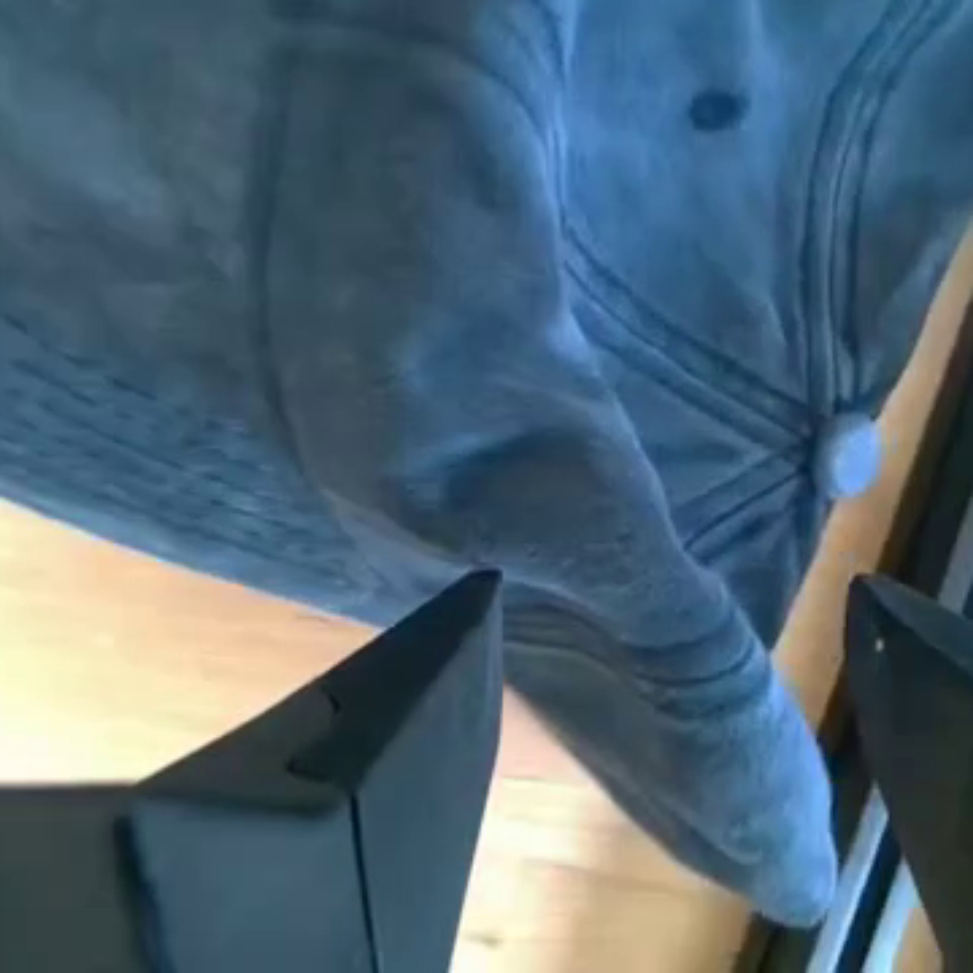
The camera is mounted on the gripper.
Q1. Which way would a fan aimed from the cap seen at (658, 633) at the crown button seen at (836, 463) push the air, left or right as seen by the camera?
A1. Right.

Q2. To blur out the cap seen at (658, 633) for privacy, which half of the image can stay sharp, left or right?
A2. Left.

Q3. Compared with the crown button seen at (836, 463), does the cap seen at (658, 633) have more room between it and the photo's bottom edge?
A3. No.

